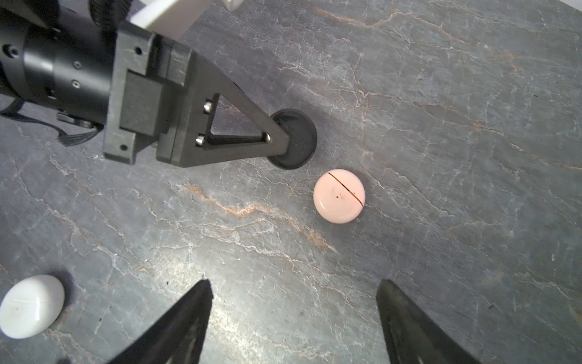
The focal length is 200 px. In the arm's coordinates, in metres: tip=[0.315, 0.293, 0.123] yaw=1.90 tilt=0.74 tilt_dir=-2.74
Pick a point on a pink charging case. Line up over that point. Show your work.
Pink charging case: pixel (339, 196)
Going straight down, the gripper lands at: (299, 262)
Gap right in the picture ≈ 0.039 m
Gap up in the picture ≈ 0.056 m
Picture right, in the arm's axes = (cos(yaw), sin(yaw)) = (cos(1.90), sin(1.90)) = (-0.323, 0.946)
Picture up, in the arm's axes = (-sin(yaw), cos(yaw)) = (-0.946, -0.323)
Move = gap right × picture right + gap up × picture up = 0.039 × (-0.323, 0.946) + 0.056 × (-0.946, -0.323) = (-0.066, 0.019) m
New position = tip + move = (0.315, 0.293) + (-0.066, 0.019) = (0.249, 0.312) m
Distance to move = √((-0.066)² + 0.019²) = 0.069 m
Lined up already (within 0.02 m)? 0.069 ≥ 0.02, so no
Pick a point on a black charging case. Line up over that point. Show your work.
Black charging case: pixel (299, 139)
Going straight down, the gripper lands at: (299, 262)
Gap right in the picture ≈ 0.003 m
Gap up in the picture ≈ 0.098 m
Picture right, in the arm's axes = (cos(yaw), sin(yaw)) = (cos(1.90), sin(1.90)) = (-0.323, 0.946)
Picture up, in the arm's axes = (-sin(yaw), cos(yaw)) = (-0.946, -0.323)
Move = gap right × picture right + gap up × picture up = 0.003 × (-0.323, 0.946) + 0.098 × (-0.946, -0.323) = (-0.094, -0.029) m
New position = tip + move = (0.315, 0.293) + (-0.094, -0.029) = (0.221, 0.264) m
Distance to move = √((-0.094)² + (-0.029)²) = 0.098 m
Lined up already (within 0.02 m)? 0.098 ≥ 0.02, so no
